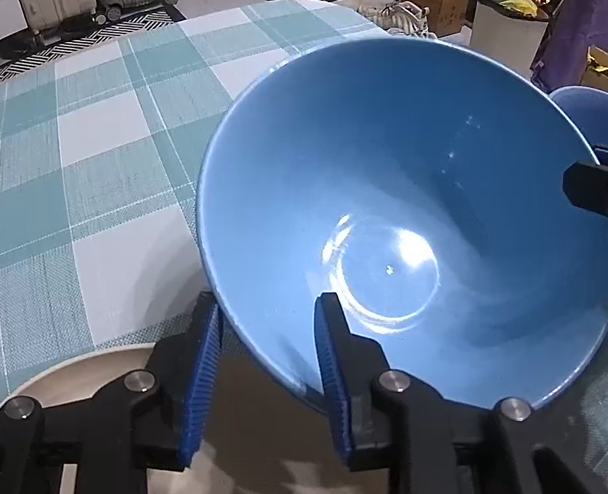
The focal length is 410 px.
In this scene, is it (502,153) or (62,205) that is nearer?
(502,153)

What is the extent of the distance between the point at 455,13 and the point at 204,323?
2.001 m

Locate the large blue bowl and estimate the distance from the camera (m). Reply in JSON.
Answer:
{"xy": [412, 208], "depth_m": 0.209}

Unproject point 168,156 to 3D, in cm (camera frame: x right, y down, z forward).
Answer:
(-11.7, -7.7, 32.6)

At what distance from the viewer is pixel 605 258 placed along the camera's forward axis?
0.143 meters

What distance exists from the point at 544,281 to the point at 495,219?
0.145ft

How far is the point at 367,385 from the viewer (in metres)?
0.078

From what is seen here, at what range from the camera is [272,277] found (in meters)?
0.159

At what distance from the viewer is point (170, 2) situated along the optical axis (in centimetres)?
171.1

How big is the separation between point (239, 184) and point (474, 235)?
0.129m

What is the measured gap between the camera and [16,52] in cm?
147.2

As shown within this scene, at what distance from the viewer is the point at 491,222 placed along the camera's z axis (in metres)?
0.197

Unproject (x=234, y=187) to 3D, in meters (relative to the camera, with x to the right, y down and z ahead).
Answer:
(-0.025, -0.022, 0.144)

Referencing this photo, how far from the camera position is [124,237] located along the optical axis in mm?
278

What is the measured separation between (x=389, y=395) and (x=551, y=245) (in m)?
0.147

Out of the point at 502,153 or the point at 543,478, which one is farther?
the point at 502,153

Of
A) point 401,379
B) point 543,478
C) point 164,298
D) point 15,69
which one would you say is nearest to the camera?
point 543,478

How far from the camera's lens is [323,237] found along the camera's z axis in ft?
0.635
